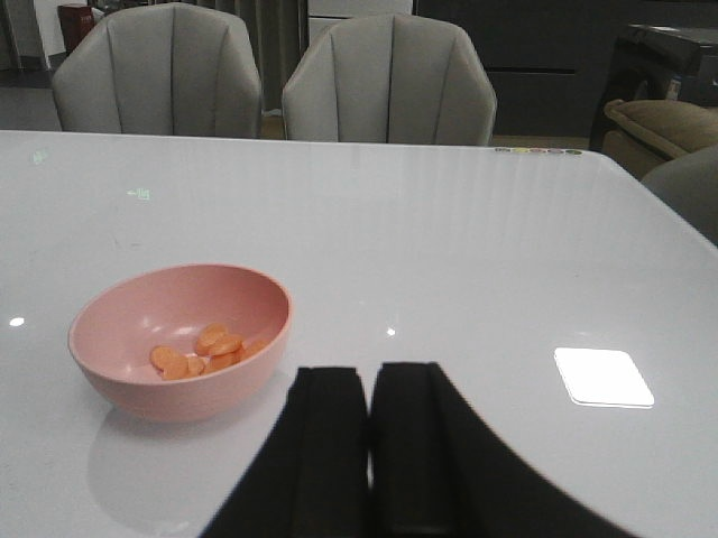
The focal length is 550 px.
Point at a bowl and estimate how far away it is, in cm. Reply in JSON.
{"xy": [163, 307], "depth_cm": 40.6}
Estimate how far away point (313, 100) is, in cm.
124.5
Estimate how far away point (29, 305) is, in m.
0.461
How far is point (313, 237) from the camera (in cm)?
59.1
